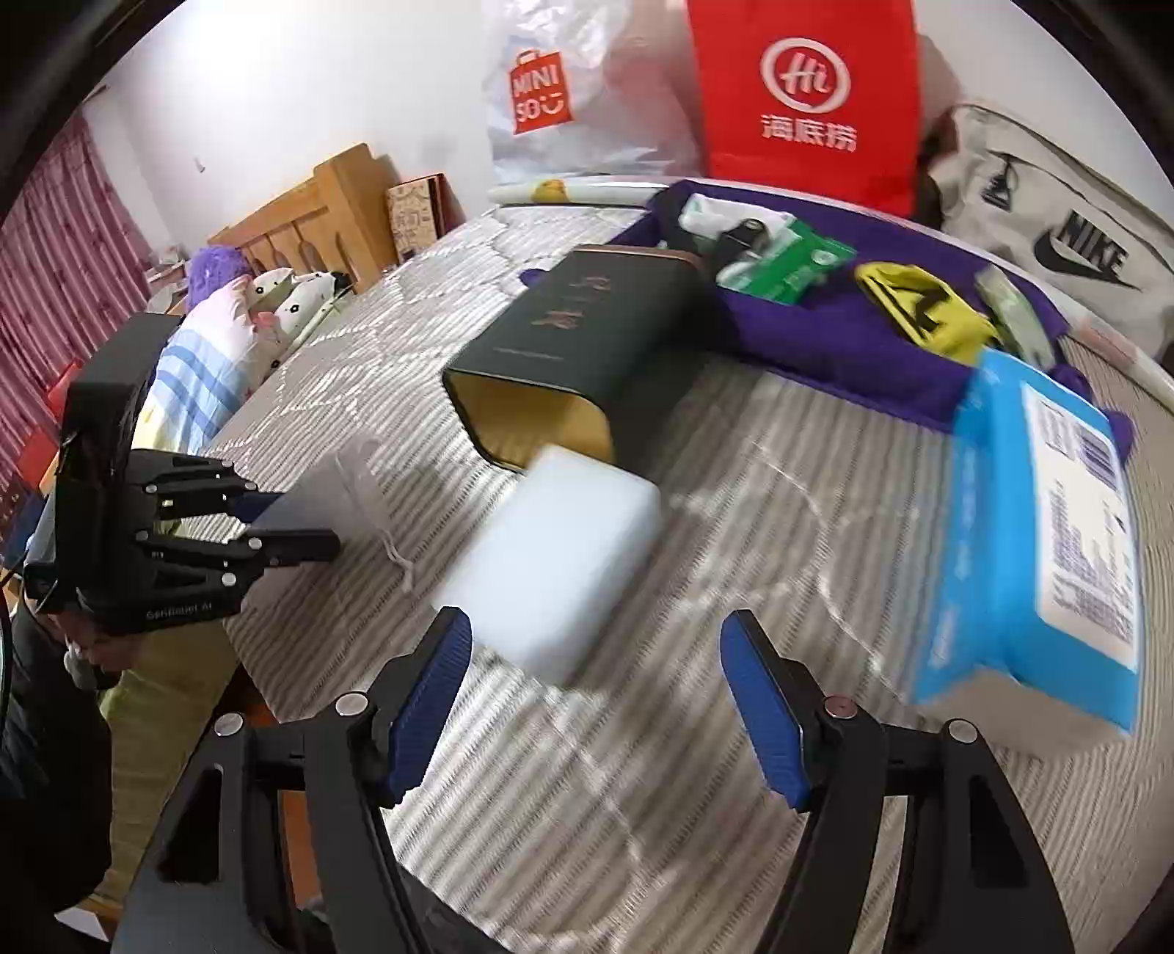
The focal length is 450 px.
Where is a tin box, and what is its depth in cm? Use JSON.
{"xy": [587, 360], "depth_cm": 15.9}
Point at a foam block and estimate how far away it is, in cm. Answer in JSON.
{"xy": [557, 557], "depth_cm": 15.1}
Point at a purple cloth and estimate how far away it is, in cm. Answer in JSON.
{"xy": [829, 330], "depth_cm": 19.4}
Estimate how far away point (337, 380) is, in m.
0.309
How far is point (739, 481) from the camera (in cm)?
19.5
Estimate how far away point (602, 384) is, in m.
0.154
